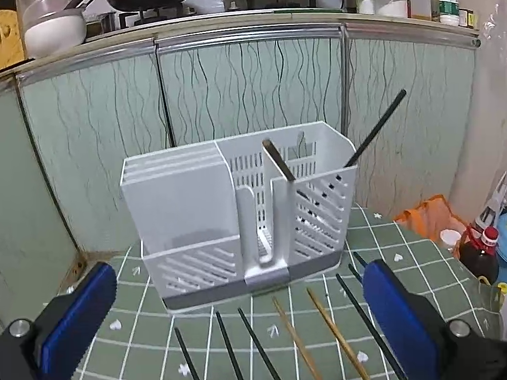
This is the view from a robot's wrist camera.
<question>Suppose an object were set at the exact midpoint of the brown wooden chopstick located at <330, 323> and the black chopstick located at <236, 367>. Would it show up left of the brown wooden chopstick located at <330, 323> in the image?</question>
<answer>Yes.</answer>
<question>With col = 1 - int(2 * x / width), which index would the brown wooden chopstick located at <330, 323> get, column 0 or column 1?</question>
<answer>Column 0.</answer>
